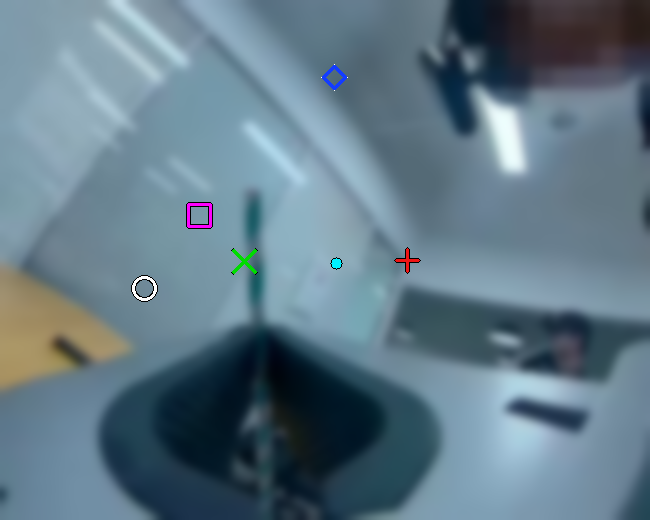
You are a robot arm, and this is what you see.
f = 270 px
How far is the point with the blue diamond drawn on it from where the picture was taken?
1.99 m from the camera.
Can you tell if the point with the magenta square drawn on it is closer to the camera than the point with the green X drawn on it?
Yep
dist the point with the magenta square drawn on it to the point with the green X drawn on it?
Roughly 0.42 m.
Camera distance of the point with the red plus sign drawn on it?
Maybe 3.28 m.
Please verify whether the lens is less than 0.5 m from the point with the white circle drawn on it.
Nope
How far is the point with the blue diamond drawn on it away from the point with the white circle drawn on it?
The distance is about 2.18 m.
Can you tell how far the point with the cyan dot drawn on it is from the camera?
About 2.34 m.
